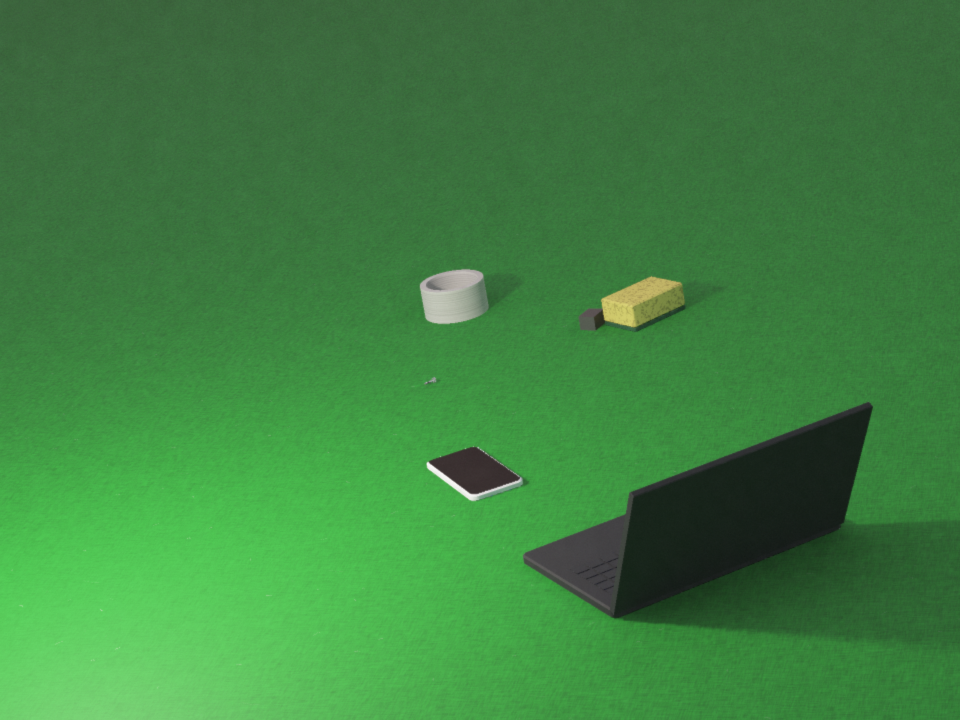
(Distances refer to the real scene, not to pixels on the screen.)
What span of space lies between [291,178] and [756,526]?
6.517 ft

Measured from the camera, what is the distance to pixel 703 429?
3221mm

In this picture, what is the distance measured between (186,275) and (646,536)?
64.67 inches

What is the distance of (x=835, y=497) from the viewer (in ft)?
9.31

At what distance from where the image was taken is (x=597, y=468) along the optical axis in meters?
3.16

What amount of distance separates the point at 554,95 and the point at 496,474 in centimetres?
179.1

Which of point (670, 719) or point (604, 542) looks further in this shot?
point (604, 542)

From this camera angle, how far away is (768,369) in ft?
11.06

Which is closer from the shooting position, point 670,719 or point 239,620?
point 670,719

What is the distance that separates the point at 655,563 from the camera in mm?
2740

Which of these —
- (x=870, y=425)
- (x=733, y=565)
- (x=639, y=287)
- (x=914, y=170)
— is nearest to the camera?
(x=733, y=565)

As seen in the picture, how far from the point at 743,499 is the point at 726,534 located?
5.1cm

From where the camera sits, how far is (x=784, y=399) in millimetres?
3268

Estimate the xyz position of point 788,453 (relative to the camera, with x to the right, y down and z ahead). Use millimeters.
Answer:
(323, 98, 2731)

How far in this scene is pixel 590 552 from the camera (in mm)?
2910

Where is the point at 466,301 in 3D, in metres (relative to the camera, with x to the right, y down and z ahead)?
(-0.019, -0.084, 3.739)

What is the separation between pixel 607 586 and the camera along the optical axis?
2819 mm
